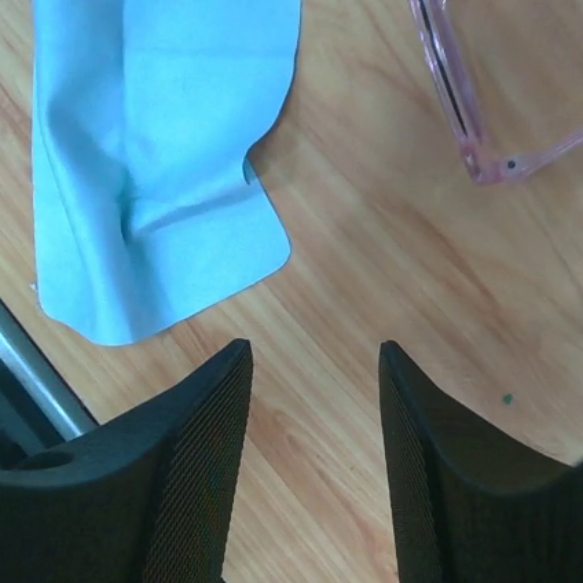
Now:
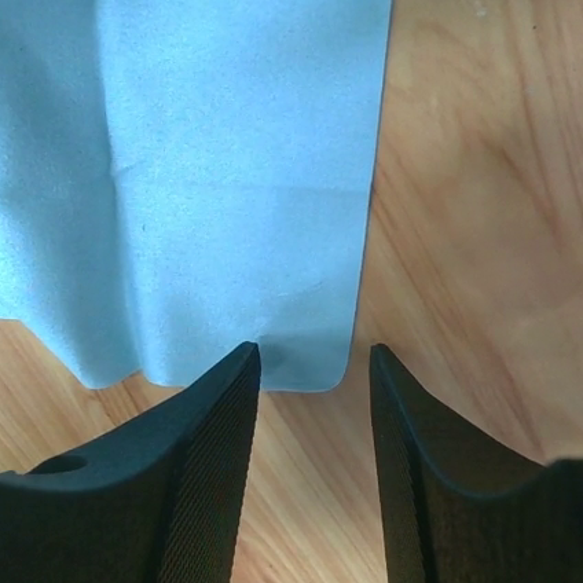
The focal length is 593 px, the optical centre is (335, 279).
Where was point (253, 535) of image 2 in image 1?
[297, 427]
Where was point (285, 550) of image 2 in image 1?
[325, 438]
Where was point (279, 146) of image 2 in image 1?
[237, 110]
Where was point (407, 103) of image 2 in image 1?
[305, 56]
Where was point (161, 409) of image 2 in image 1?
on the gripper
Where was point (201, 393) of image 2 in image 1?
on the gripper
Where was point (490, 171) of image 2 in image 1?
[371, 83]
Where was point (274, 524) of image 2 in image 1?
[309, 414]
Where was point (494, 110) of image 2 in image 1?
[360, 41]
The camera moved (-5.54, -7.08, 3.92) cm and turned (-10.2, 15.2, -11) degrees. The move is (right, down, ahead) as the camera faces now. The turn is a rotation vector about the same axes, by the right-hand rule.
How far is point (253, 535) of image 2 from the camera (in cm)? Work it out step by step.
Same point in image 1: (297, 427)
Lens distortion: small
Corrected for the turn = (297, 427) rotated by (10.2, -15.2, 11) degrees = (117, 298)
Shift in y = 298 - 535 = -237 px
Pixels from centre = 298 - 279 = 19 px
Depth = (focal length * move down - pixels from centre * move ahead) / shift = (593 * (-7.08) - 19 * 3.92) / (-237) = (-4198.44 - 74.48) / (-237) = -4272.92 / (-237) = 18.0 cm
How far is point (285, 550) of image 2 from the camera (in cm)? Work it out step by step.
Same point in image 1: (325, 438)
Lens distortion: small
Corrected for the turn = (325, 438) rotated by (10.2, -15.2, 11) degrees = (145, 313)
Shift in y = 313 - 550 = -237 px
Pixels from centre = 313 - 279 = 34 px
Depth = (focal length * move down - pixels from centre * move ahead) / shift = (593 * (-7.08) - 34 * 3.92) / (-237) = (-4198.44 - 133.28) / (-237) = -4331.72 / (-237) = 18.3 cm
